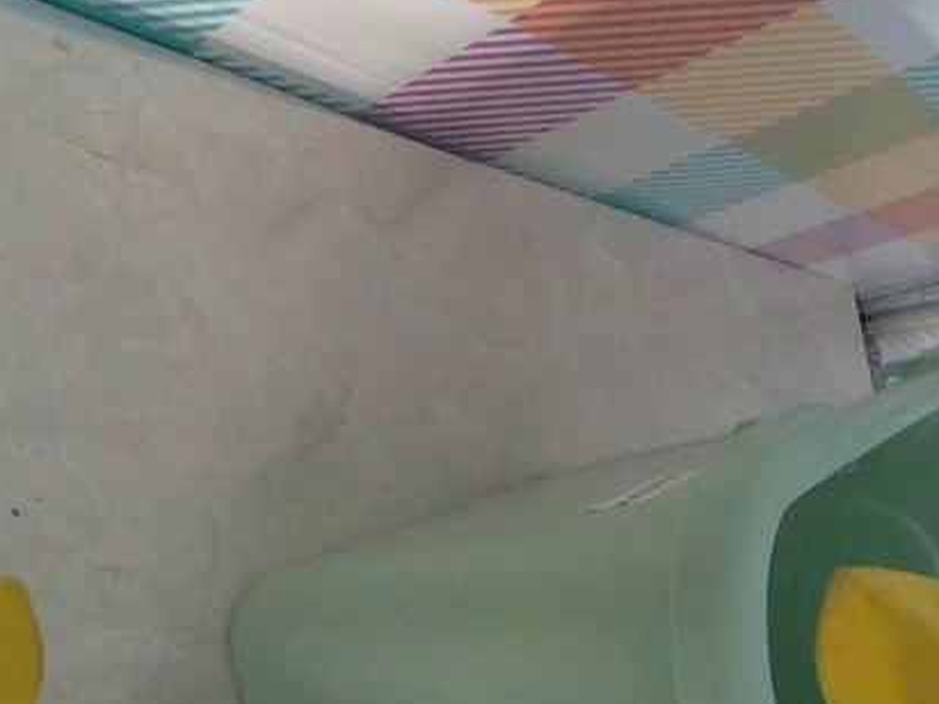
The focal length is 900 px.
To face the bin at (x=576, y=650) head-on, the arm should shift in its camera frame down.
In the left-right direction, the bin is displaced from the claw by 1.2in to the right.
For the fingertips to be even with the bin, the arm must advance 2.4in.
